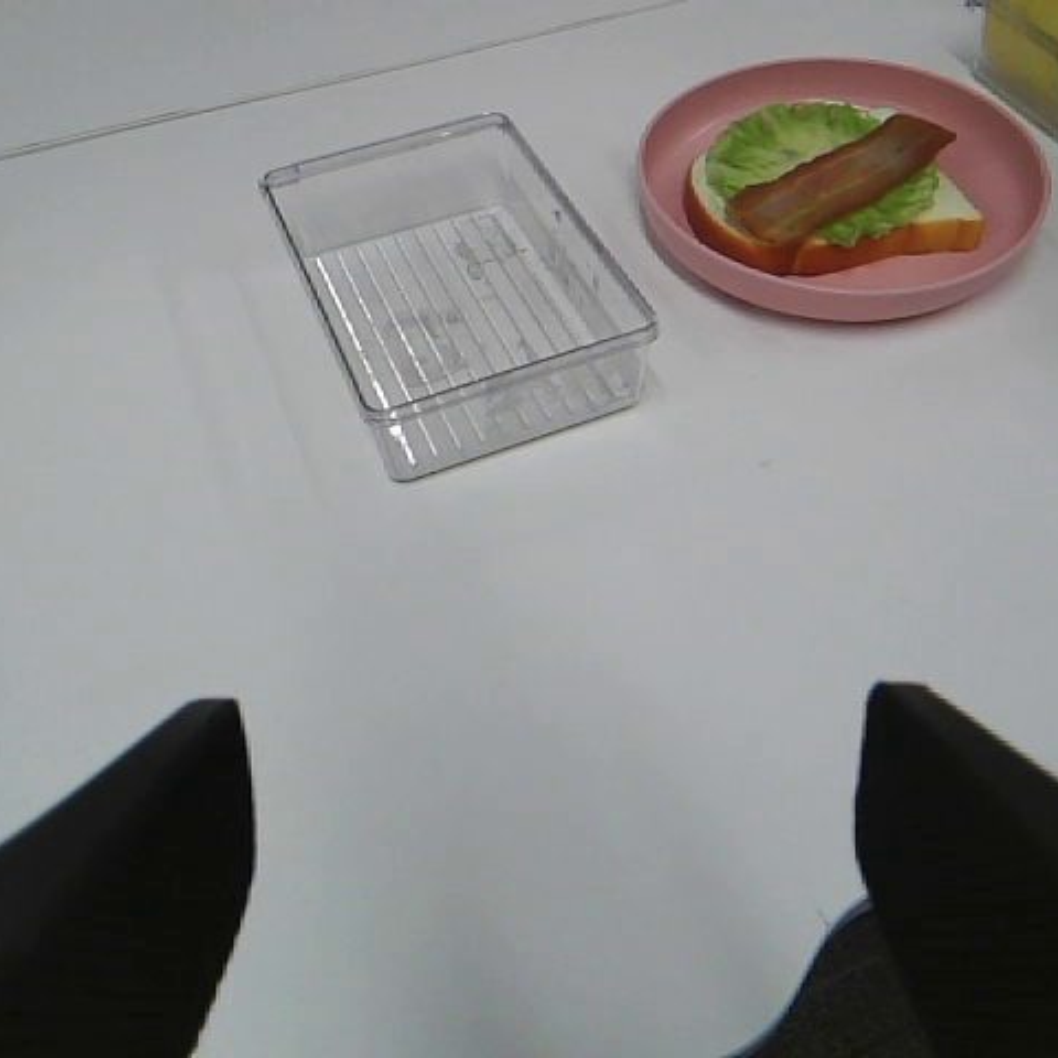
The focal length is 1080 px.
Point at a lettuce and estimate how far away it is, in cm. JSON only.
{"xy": [779, 137], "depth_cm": 58.8}
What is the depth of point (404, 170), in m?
0.57
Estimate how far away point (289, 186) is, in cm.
55.0
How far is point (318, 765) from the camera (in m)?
0.39
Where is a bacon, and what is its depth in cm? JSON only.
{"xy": [843, 181], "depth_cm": 54.5}
